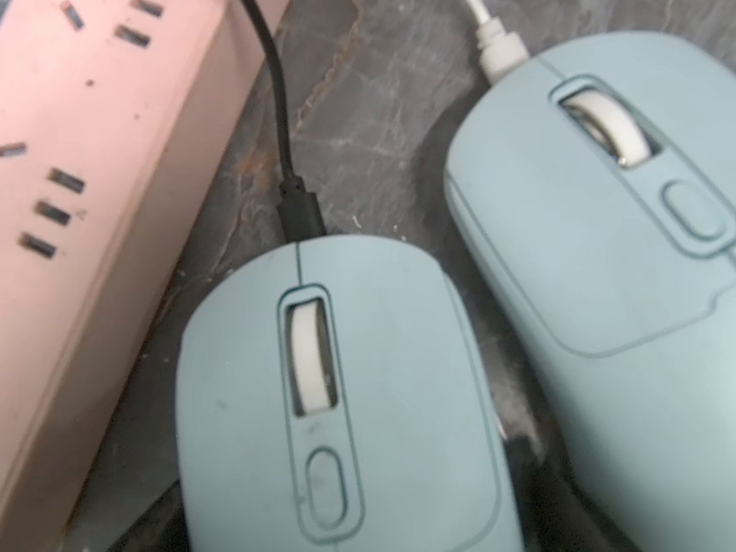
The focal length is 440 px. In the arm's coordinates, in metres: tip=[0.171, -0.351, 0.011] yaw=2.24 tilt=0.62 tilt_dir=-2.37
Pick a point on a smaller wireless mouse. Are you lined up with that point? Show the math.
Smaller wireless mouse: at (334, 419)
Where the gripper would land if it went straight down: (367, 492)
Offset right in the picture ≈ -0.003 m
Offset up in the picture ≈ 0.020 m
Picture right, in the arm's axes = (cos(yaw), sin(yaw)) = (cos(2.24), sin(2.24)) = (-0.620, 0.784)
Picture up, in the arm's axes = (-sin(yaw), cos(yaw)) = (-0.784, -0.620)
Move = offset right · picture right + offset up · picture up = -0.003 · (-0.620, 0.784) + 0.020 · (-0.784, -0.620) = (-0.014, -0.015) m
Goal = tip + move = (0.171, -0.351) + (-0.014, -0.015) = (0.157, -0.366) m
Length of the move = √((-0.014)² + (-0.015)²) = 0.021 m
Lined up (within 0.02 m)? 0.021 ≥ 0.02, so no
